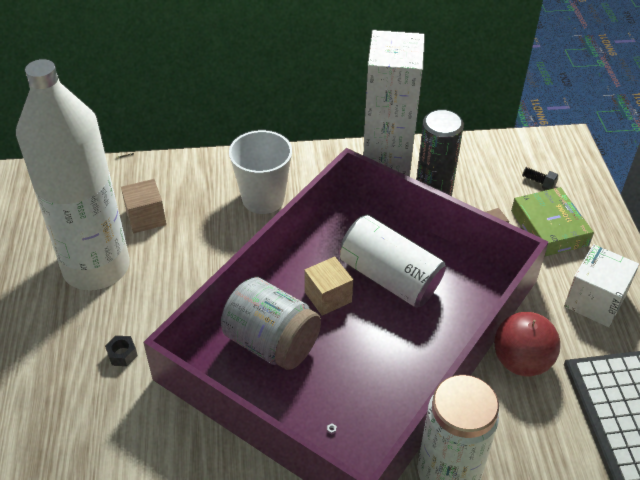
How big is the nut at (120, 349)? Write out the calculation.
Real size ≈ 4.0 cm
Edge pixels: (116, 335), (126, 366)
Size in pixels = √((126 − 116)² + (366 − 335)²) = 33 px
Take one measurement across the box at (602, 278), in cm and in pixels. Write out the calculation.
Real size ≈ 8.5 cm
Edge pixels: (586, 316), (614, 254)
Size in pixels = √((614 − 586)² + (316 − 254)²) = 68 px
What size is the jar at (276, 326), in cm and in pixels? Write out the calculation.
Real size ≈ 11.3 cm
Edge pixels: (229, 298), (311, 347)
Size in pixels = √((311 − 229)² + (347 − 298)²) = 96 px
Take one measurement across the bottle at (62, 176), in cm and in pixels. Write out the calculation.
Real size ≈ 8.6 cm
Edge pixels: (33, 186), (106, 162)
Size in pixels = √((106 − 33)² + (186 − 162)²) = 77 px
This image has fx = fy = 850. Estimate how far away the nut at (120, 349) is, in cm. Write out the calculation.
Distance = focal length × real size / size in pixels = 850 × 4.0 / 33 = 103.0 cm
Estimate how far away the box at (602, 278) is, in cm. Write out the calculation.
Distance = focal length × real size / size in pixels = 850 × 8.5 / 68 = 106.2 cm
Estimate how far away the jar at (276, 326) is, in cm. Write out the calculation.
Distance = focal length × real size / size in pixels = 850 × 11.3 / 96 = 100.1 cm
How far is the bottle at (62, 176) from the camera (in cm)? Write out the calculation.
Distance = focal length × real size / size in pixels = 850 × 8.6 / 77 = 94.9 cm
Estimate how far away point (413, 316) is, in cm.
105.8
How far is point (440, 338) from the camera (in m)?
1.04
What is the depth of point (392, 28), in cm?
150.9
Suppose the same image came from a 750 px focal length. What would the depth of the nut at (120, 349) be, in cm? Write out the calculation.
Distance = focal length × real size / size in pixels = 750 × 4.0 / 33 = 90.9 cm
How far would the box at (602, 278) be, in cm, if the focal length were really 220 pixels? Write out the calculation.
Distance = focal length × real size / size in pixels = 220 × 8.5 / 68 = 27.5 cm
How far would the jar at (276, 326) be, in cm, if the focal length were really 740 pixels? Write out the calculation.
Distance = focal length × real size / size in pixels = 740 × 11.3 / 96 = 87.1 cm
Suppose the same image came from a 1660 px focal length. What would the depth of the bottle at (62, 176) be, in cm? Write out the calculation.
Distance = focal length × real size / size in pixels = 1660 × 8.6 / 77 = 185.4 cm
